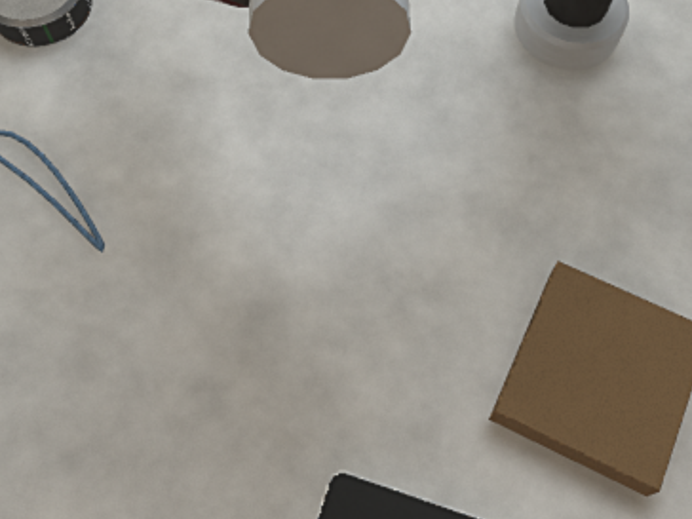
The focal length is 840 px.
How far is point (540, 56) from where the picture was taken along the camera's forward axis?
2.268 feet

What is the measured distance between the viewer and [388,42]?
0.364m

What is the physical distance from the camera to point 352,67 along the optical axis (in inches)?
15.00

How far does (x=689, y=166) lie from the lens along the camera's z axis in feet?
2.175

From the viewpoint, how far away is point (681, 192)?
0.654 metres

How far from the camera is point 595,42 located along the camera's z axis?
667 mm

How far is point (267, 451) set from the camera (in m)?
0.579
